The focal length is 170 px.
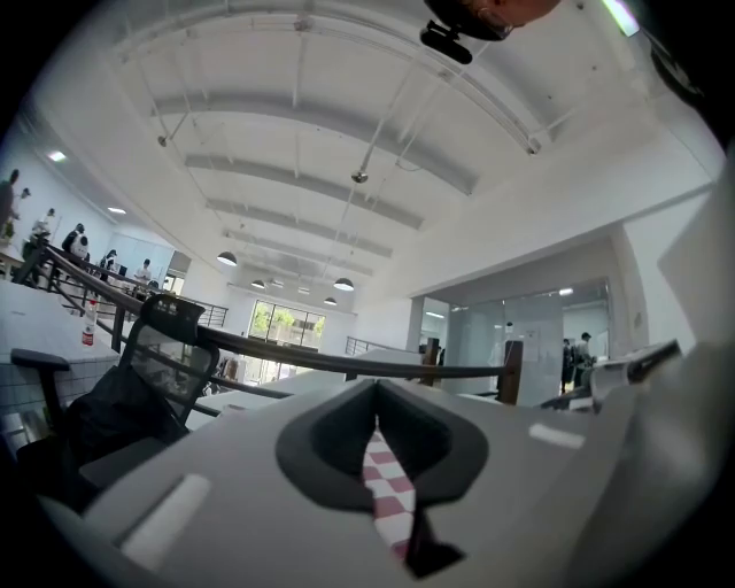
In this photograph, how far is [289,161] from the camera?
250.2 cm

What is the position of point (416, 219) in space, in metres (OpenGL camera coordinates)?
(0.965, 1.632, -3.574)

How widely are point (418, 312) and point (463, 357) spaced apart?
1.818m

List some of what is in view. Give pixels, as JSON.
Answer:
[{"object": "checked cloth", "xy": [384, 489]}]

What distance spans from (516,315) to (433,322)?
7.125 feet

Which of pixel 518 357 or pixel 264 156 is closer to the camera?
pixel 518 357

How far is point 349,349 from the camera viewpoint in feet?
18.089

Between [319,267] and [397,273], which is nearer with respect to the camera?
[397,273]

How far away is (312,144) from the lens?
2141 millimetres

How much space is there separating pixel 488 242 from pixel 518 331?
92.12 inches

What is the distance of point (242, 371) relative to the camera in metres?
4.750

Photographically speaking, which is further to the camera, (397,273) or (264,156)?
(397,273)

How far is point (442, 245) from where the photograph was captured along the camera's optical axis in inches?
114.06

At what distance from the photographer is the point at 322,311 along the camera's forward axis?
5626 millimetres

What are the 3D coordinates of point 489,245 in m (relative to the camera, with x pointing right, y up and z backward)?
(1.505, 0.631, -1.938)

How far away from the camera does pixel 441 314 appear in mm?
4746

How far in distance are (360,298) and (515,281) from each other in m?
4.686

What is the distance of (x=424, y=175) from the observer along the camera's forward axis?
7.182ft
